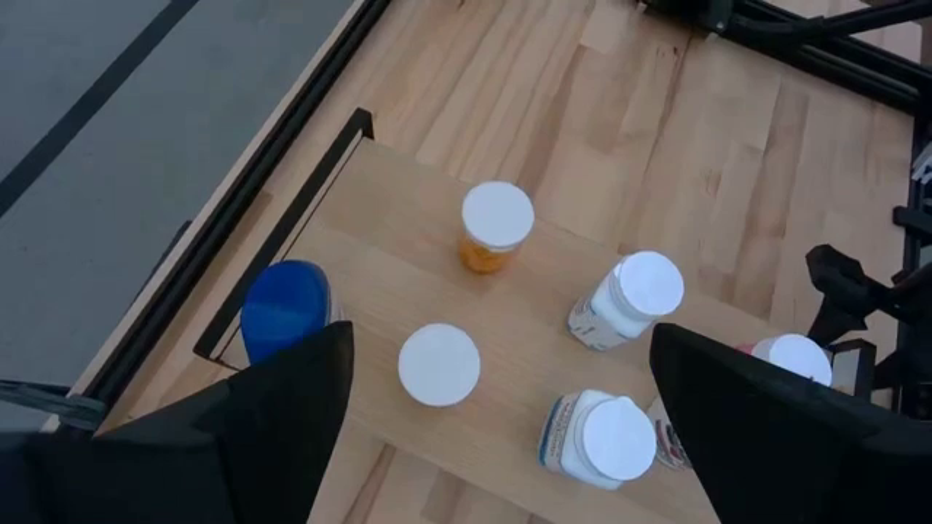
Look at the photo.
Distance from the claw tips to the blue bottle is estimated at 15.4 cm.
